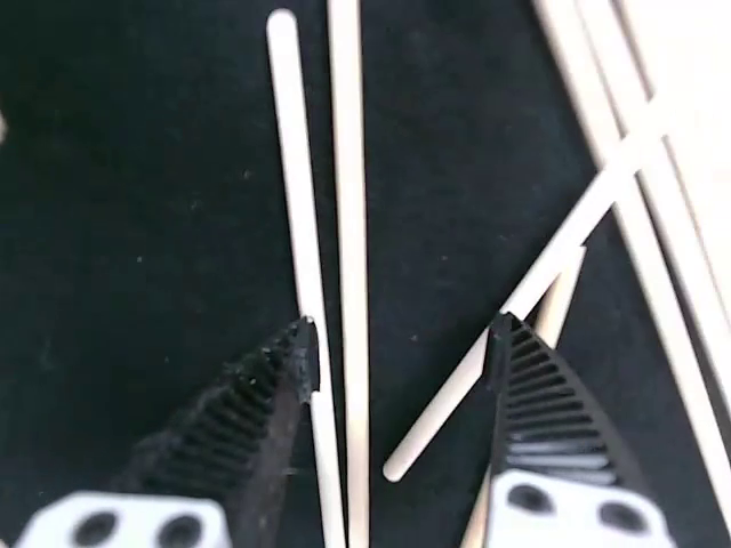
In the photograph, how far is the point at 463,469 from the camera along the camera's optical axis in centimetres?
14.1

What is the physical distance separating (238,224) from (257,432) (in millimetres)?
46

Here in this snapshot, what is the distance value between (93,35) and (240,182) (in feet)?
0.130

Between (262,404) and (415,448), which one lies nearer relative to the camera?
(262,404)

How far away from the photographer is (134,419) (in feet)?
0.428

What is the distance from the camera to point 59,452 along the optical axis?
13.2 centimetres

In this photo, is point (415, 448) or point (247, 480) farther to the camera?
point (415, 448)

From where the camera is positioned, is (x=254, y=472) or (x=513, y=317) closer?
(x=254, y=472)

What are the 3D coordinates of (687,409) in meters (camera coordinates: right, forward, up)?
(0.088, 0.139, -0.038)

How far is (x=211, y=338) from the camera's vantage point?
12.5 cm

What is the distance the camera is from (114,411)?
0.129m

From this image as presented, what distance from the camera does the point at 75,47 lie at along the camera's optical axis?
0.104 m

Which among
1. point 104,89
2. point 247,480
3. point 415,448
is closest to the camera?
point 247,480

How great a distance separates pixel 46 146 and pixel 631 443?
0.528 ft

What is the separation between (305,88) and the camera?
4.28 inches

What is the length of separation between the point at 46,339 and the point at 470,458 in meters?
0.110

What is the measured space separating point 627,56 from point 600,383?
0.079 metres

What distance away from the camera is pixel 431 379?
132 millimetres

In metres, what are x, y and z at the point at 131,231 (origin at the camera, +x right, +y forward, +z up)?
(-0.050, 0.115, 0.008)

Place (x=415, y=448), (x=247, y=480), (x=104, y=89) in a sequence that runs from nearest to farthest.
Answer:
(x=247, y=480) → (x=104, y=89) → (x=415, y=448)

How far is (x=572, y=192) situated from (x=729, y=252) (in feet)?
0.138

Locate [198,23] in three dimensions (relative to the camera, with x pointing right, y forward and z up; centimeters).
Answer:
(-3.2, 10.3, 4.8)

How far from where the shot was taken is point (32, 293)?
0.389 feet
